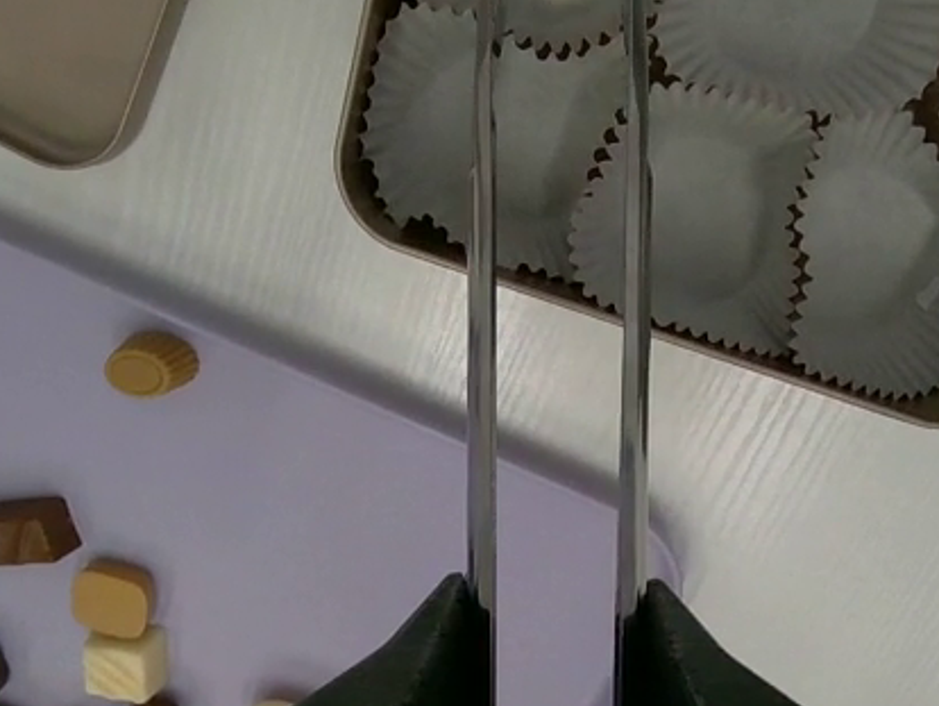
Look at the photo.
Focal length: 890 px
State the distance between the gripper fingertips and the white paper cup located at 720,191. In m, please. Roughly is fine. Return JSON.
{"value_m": 0.16}
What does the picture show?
An open gripper is above a pale surface with a box of empty pleated paper liners and a purple mat or tray holding several small chocolate-like pieces.
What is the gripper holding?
Nothing
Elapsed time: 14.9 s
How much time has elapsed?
14.9 s
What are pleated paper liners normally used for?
They are normally used to hold individual chocolates or small baked treats.
